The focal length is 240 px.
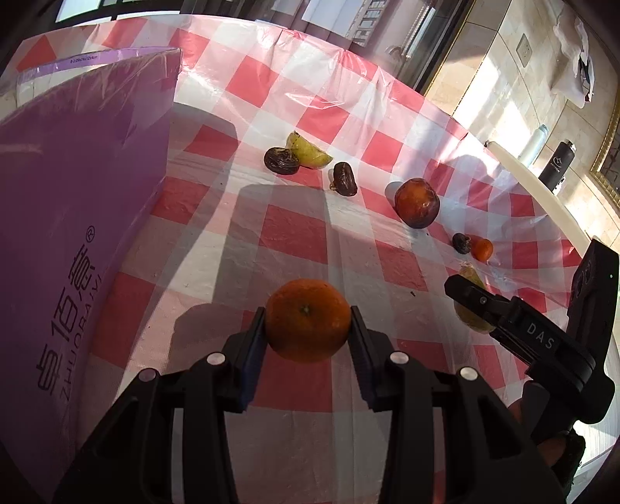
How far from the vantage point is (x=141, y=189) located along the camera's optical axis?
11.5 cm

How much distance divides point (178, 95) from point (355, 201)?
0.268 meters

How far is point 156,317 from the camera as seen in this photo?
10.8 cm

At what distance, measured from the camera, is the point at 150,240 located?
0.138 m

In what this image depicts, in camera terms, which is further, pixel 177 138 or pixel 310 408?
pixel 177 138

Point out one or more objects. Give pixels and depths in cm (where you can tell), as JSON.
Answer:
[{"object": "orange tangerine", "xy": [307, 320], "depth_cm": 9.5}, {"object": "red-and-white checked tablecloth", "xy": [294, 240], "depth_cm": 19.3}, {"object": "purple box", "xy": [77, 240]}]

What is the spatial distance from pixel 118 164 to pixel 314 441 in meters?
0.163

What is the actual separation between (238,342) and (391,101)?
34.9cm

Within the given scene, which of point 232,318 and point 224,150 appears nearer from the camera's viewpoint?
point 232,318

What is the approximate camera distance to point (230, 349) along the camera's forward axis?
0.081m

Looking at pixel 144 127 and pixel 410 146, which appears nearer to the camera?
pixel 144 127

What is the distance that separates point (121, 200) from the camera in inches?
3.55

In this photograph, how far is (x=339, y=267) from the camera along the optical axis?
0.192 m

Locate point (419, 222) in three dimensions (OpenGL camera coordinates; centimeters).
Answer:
(14.2, 4.2, -28.5)

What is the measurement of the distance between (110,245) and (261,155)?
0.223 m

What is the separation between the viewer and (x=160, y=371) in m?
0.091

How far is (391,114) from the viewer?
0.950ft

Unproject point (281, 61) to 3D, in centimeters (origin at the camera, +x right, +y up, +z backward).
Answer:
(-3.4, 24.2, -22.5)
